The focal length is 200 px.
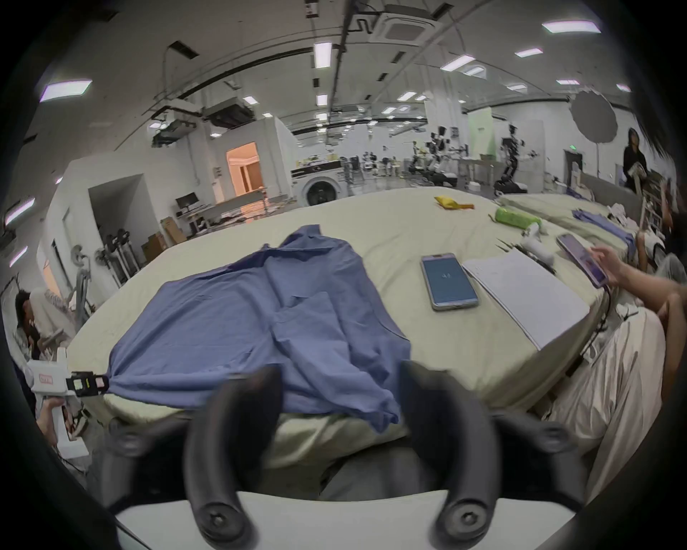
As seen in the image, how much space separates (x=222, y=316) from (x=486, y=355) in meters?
0.427

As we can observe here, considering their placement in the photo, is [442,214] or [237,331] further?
[442,214]

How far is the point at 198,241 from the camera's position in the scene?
1.017 meters

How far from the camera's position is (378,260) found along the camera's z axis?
16.54 inches

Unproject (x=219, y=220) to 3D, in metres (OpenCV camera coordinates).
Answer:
(-4.116, -1.846, 5.800)

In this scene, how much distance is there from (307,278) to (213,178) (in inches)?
288.50

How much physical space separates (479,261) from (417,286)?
0.144m

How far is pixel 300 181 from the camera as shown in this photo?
209.8 cm

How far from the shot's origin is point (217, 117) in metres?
3.918

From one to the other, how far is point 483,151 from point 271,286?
5.920 metres

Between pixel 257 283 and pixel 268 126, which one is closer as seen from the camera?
pixel 257 283

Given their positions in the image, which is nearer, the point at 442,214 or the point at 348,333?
the point at 348,333

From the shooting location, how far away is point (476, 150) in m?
3.981

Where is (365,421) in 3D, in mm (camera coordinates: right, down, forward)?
(21, 141, 163)

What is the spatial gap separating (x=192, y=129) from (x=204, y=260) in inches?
284.60

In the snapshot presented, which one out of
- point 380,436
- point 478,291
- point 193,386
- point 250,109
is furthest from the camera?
point 250,109

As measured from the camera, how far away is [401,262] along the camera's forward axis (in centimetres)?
39.7

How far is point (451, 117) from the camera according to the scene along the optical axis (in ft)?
16.090

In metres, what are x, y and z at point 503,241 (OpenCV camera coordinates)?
(0.385, -0.081, 0.386)

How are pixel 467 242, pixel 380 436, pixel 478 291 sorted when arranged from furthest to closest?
pixel 467 242, pixel 478 291, pixel 380 436

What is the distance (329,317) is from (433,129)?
7876 millimetres

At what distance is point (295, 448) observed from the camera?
0.156 meters

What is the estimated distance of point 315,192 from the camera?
2.225 metres
